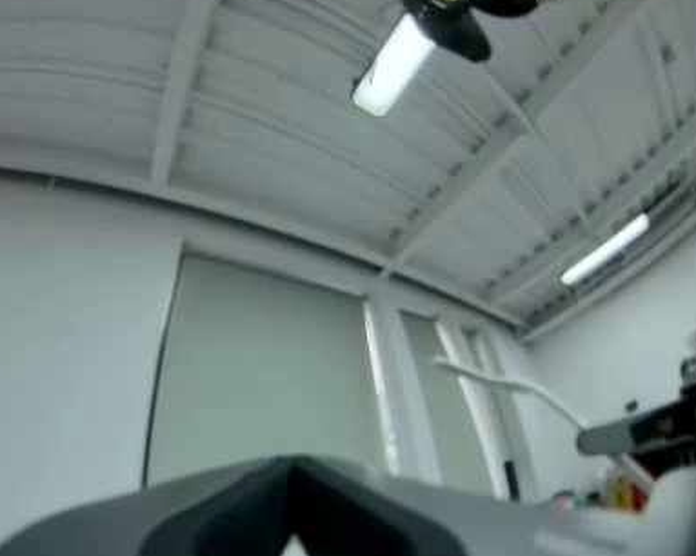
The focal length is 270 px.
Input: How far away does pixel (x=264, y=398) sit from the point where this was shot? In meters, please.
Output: Approx. 1.321 meters
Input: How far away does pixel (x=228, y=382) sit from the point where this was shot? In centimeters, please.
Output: Approx. 125.4 centimeters
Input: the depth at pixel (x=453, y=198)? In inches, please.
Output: Approx. 79.3 inches
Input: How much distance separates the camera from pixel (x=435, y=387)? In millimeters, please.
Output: Approx. 2266 millimeters
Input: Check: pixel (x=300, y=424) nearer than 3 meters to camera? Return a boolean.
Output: True
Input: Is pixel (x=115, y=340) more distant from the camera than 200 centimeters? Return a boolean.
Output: False
